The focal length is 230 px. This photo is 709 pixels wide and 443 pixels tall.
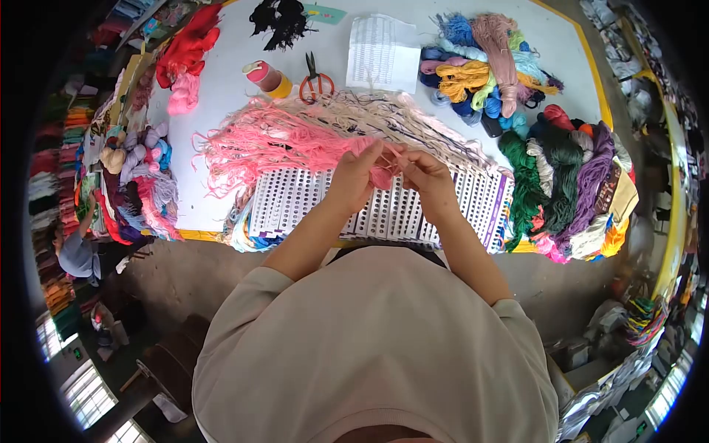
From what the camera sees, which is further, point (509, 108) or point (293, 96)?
point (293, 96)

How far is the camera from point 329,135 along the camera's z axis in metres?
0.614

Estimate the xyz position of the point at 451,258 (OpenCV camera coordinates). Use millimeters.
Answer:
(131, 44, 349)

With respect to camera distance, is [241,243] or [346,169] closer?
[346,169]

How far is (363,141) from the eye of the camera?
333mm

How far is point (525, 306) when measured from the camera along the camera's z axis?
1569 millimetres

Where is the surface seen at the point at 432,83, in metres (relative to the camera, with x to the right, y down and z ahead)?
(0.187, -0.445, 0.561)

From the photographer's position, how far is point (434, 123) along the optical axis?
0.596m

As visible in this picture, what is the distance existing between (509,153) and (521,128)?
0.105m

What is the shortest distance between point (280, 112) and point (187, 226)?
26.12 inches

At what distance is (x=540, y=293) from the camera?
1492mm

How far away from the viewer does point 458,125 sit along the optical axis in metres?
0.600

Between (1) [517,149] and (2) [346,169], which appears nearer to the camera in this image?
(2) [346,169]

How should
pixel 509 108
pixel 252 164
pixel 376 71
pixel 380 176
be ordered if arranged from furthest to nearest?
pixel 252 164
pixel 376 71
pixel 509 108
pixel 380 176

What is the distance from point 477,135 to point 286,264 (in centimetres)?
63.9

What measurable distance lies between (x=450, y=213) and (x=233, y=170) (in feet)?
2.363

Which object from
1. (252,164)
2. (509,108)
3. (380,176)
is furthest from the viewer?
(252,164)

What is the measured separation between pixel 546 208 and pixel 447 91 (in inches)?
17.78

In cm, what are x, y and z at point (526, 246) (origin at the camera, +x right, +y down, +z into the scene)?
(55.0, 5.6, 66.1)

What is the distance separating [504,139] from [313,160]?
0.592 m

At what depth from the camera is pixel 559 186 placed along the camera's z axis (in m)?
0.475

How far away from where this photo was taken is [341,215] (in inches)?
13.24

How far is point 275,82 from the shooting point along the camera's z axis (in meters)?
0.521
